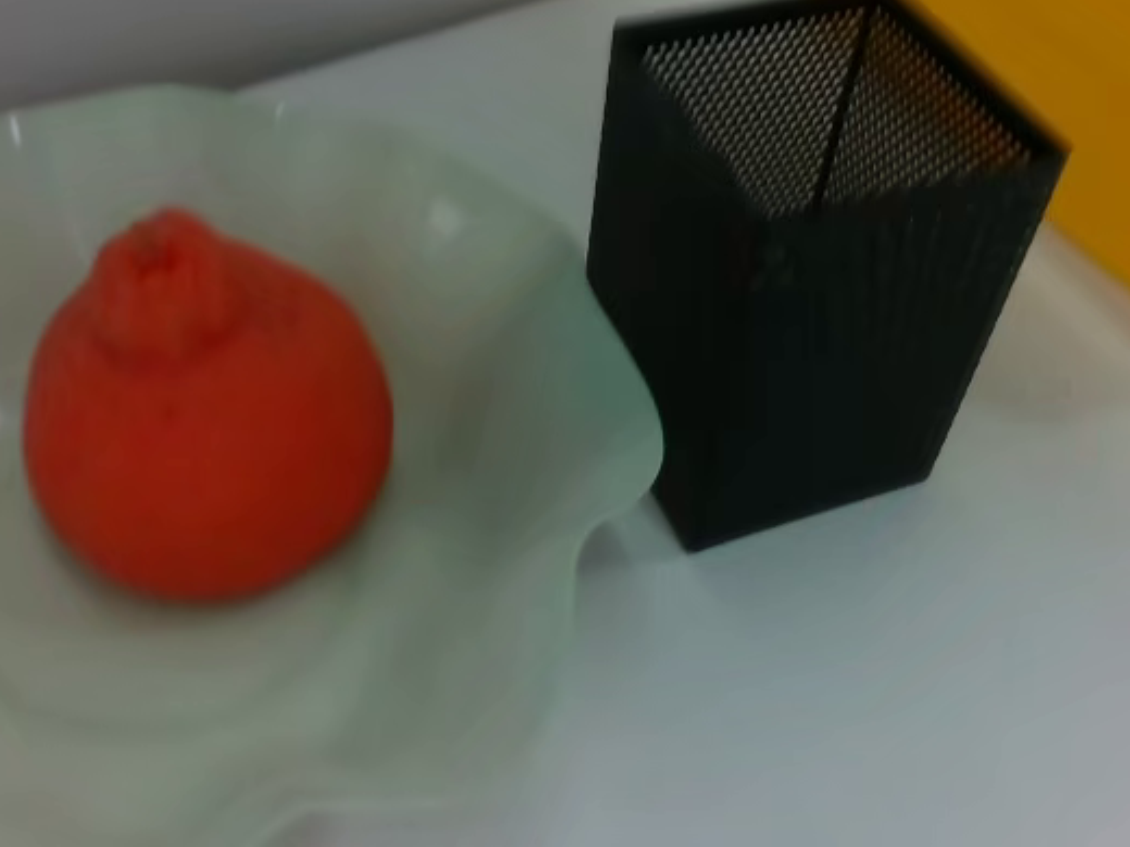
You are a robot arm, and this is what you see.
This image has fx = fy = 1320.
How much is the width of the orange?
Probably around 7.8 cm.
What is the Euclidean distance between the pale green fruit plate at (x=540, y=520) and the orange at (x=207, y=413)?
About 7.3 cm apart.
